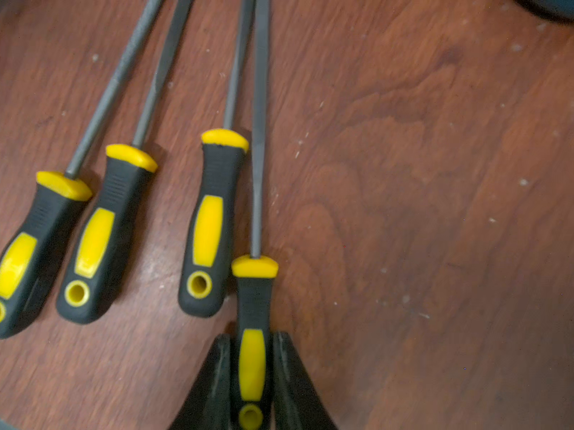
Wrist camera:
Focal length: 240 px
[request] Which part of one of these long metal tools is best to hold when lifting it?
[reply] The black and yellow handle
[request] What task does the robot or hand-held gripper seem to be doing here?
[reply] The gripper seems to be picking up or putting down one of the hand tools by its handle.
[request] how far pixel column 483, row 134 from the file at column 254, row 294
Tell me briefly.
[reply] Best guess: 0.107 m.
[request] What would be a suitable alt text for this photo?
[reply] Four metal tools with black and yellow handles lie on a brown wooden surface, with a gripper at one of them.
